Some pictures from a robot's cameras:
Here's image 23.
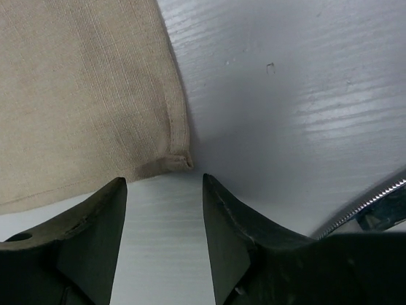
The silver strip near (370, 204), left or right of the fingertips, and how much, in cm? 9.4 right
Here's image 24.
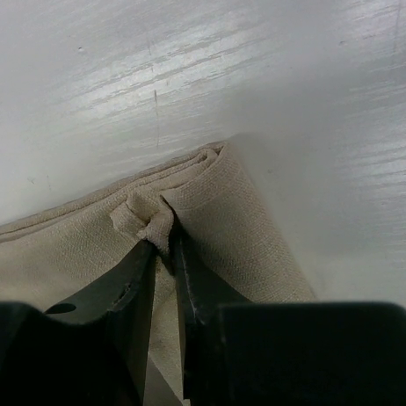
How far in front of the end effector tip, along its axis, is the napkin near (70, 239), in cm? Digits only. 0.8
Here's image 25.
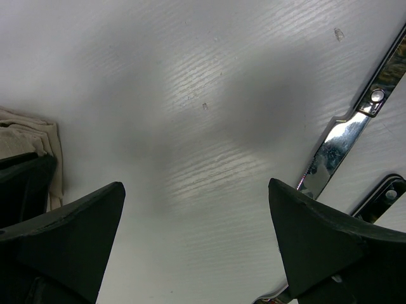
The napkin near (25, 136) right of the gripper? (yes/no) No.
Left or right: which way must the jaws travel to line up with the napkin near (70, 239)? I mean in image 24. left
